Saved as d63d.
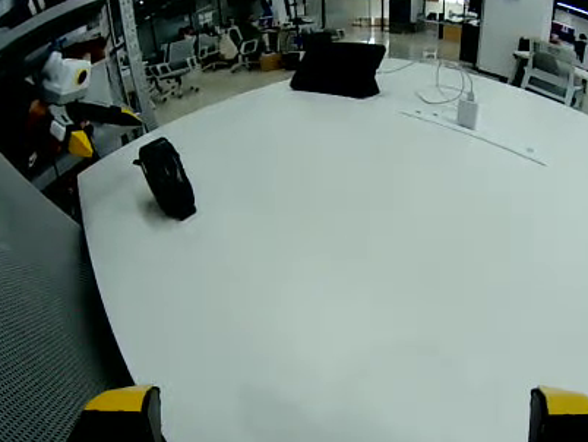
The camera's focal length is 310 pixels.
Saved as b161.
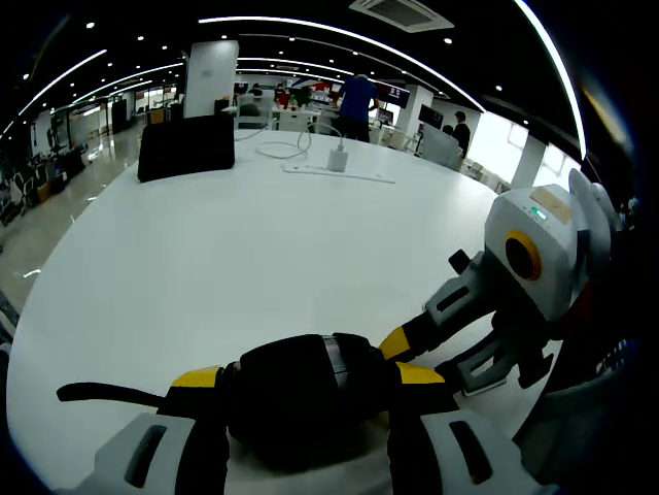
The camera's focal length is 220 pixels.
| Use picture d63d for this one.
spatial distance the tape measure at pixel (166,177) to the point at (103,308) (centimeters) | 16.9 |
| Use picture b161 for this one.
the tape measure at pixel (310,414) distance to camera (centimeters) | 6.7 |
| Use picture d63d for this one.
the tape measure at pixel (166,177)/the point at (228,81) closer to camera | tape measure at pixel (166,177) |
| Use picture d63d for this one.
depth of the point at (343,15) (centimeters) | 508.1 |
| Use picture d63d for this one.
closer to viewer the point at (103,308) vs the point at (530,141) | point at (103,308) |
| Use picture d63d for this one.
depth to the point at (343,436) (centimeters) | 15.7 |
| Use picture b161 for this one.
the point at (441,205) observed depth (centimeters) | 50.7 |
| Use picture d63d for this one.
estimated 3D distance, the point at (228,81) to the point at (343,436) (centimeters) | 478.6 |
